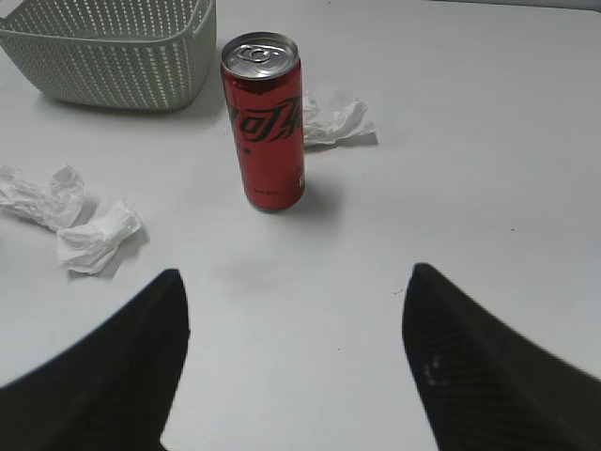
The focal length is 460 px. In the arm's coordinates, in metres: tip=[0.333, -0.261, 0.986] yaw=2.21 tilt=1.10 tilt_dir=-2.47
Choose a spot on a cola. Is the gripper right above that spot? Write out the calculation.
Cola: at (264, 121)
Where the gripper would land: below the image
Offset right in the image ≈ -0.027 m
Offset up in the image ≈ 0.193 m
Image right, in the arm's axes = (cos(yaw), sin(yaw)) = (cos(2.21), sin(2.21)) = (-0.597, 0.803)
Image up, in the arm's axes = (-sin(yaw), cos(yaw)) = (-0.803, -0.597)
Move = offset right * image right + offset up * image up = -0.027 * (-0.597, 0.803) + 0.193 * (-0.803, -0.597) = (-0.139, -0.137) m
Target = tip + move = (0.333, -0.261) + (-0.139, -0.137) = (0.194, -0.398) m
Length of the move = sqrt((-0.139)^2 + (-0.137)^2) = 0.195 m
Lined up (within 0.02 m)? 0.195 >= 0.02, so no
